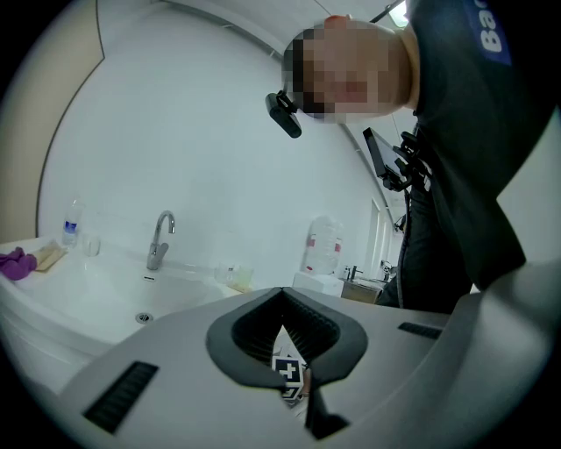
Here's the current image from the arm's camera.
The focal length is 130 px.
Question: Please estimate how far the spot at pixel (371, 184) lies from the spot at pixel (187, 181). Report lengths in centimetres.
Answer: 301 centimetres

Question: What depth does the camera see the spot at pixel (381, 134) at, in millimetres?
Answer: 1610 millimetres

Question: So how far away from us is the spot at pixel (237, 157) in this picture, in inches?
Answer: 28 inches

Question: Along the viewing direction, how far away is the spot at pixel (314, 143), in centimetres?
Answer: 116 centimetres

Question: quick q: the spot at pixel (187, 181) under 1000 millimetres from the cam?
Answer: Yes

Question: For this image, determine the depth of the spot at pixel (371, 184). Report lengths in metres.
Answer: 2.36 metres

